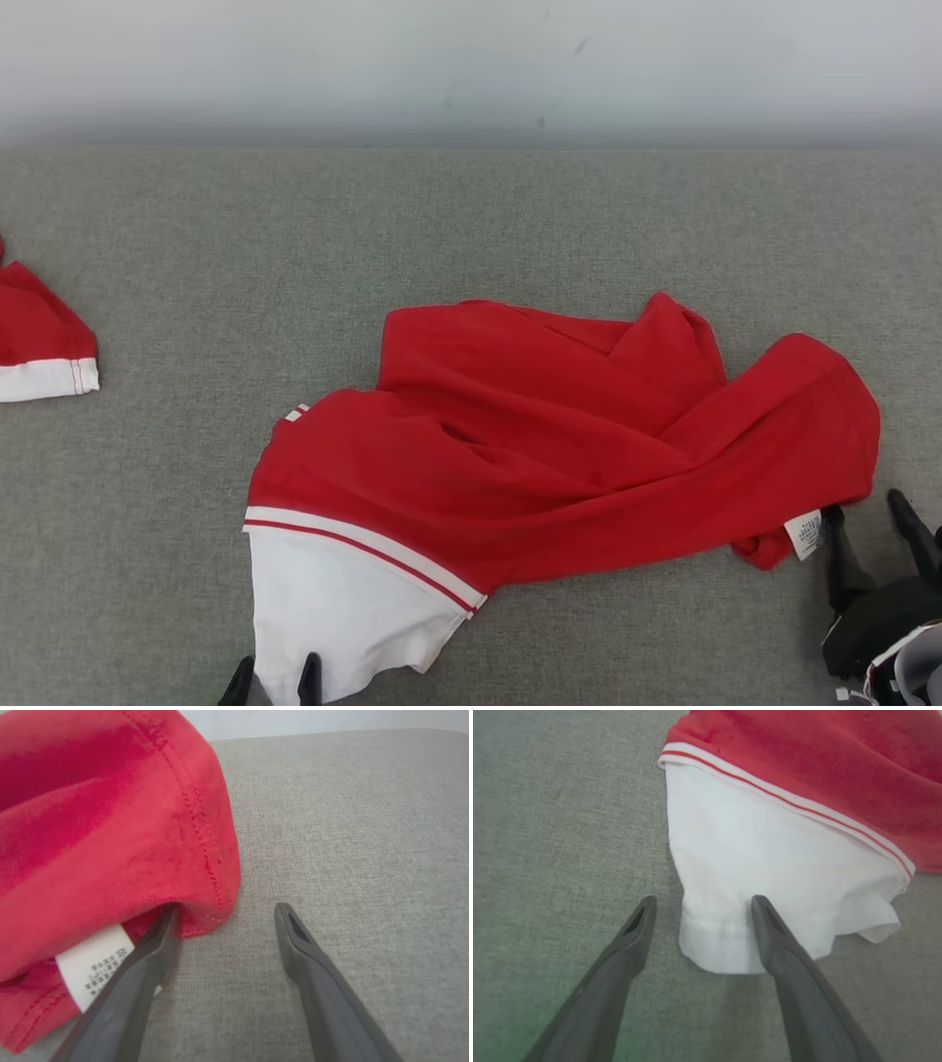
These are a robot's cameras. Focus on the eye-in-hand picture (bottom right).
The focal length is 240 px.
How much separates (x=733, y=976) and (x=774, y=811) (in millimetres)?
93

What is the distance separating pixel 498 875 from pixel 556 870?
0.020 m

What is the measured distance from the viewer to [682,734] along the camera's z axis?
143mm

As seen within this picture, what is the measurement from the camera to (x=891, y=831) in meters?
0.149

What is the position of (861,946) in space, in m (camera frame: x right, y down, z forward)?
(0.080, 0.032, 0.120)

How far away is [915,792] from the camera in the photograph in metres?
0.134

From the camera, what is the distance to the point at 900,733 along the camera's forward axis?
13.1 centimetres

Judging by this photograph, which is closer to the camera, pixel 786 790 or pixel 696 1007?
pixel 696 1007

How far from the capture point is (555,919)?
0.085m

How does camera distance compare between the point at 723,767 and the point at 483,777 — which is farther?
the point at 723,767

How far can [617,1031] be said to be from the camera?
0.070 metres

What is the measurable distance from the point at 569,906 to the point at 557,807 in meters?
0.049

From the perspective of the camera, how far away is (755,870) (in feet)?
0.385

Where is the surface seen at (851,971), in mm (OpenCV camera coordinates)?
(70, 42, 112)

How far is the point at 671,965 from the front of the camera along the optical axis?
9.0 cm

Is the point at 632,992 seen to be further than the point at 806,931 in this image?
No

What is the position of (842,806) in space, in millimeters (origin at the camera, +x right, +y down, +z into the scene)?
(82, -48, 146)

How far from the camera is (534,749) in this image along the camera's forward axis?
0.116 m

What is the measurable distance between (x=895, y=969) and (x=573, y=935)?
156 mm

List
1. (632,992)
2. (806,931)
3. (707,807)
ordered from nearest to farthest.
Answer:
(632,992), (806,931), (707,807)

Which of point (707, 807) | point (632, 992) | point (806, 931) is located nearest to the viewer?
point (632, 992)

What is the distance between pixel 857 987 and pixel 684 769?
0.147m

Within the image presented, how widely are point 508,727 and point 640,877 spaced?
0.370 ft
